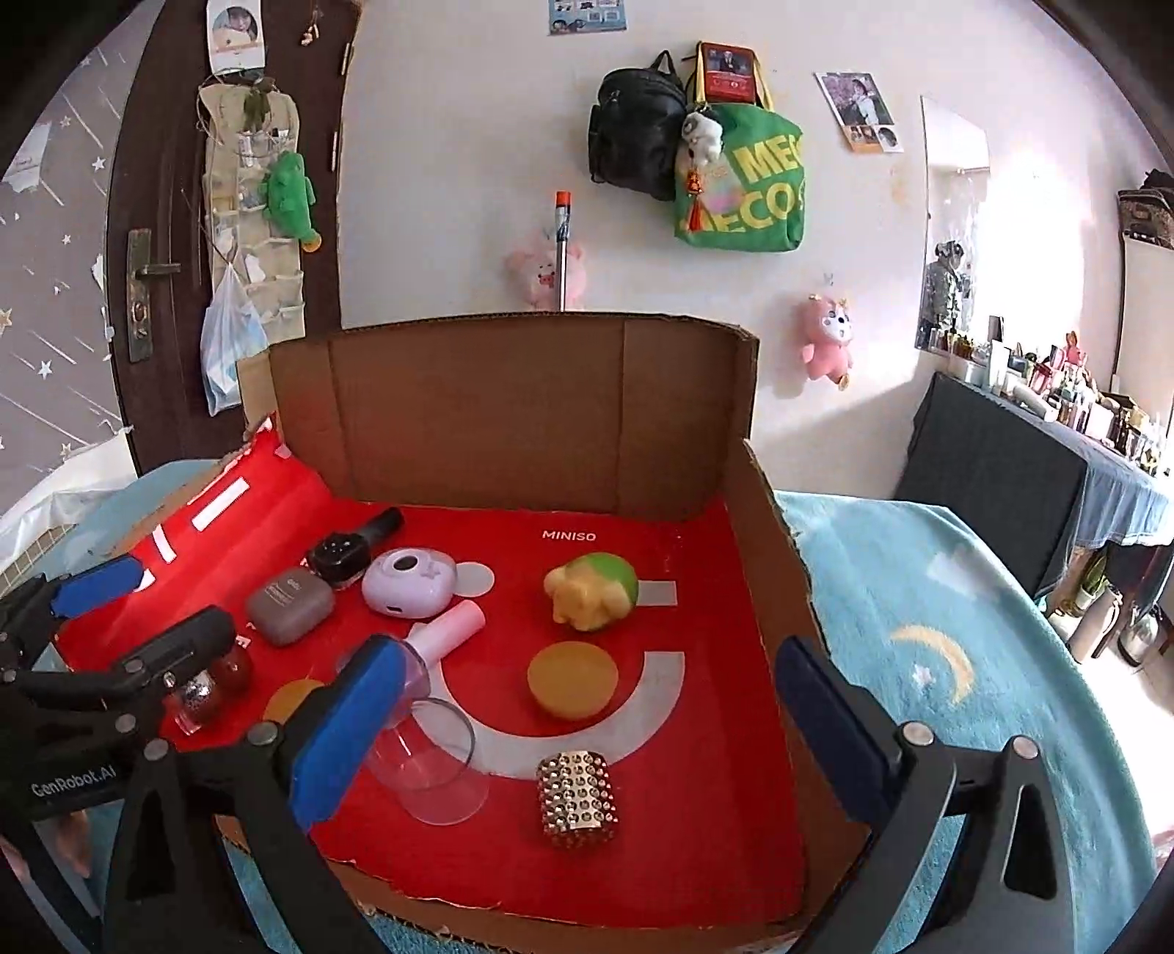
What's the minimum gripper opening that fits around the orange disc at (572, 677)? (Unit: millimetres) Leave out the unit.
37
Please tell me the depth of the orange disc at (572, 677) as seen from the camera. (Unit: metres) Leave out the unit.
0.18
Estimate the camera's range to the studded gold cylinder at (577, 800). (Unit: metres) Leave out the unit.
0.12
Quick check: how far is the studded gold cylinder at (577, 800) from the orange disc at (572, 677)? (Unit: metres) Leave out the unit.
0.06
